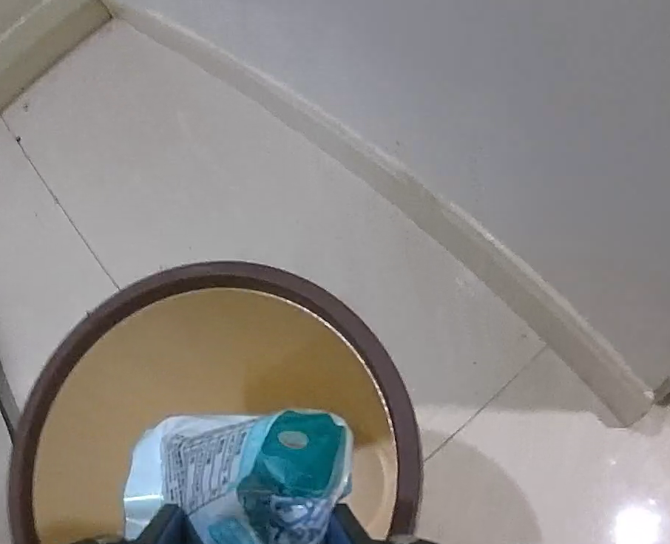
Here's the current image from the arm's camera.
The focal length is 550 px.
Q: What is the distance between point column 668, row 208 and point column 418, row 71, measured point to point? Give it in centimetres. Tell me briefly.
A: roughly 22.1 centimeters
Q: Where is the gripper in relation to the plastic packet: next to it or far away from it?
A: Next to it.
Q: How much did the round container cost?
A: Can't tell from the photo.
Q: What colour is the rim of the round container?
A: The rim of the round container is dark brown.
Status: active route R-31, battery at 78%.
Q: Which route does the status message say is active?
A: The active route is R-31.
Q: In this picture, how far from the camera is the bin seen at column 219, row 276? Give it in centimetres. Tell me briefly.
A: That's 31.8 centimeters.
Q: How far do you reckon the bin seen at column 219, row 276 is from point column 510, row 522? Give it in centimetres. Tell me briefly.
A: About 34.6 centimeters, straight-line.
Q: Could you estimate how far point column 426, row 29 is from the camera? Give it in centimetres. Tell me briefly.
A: It's about 37.3 centimeters away.
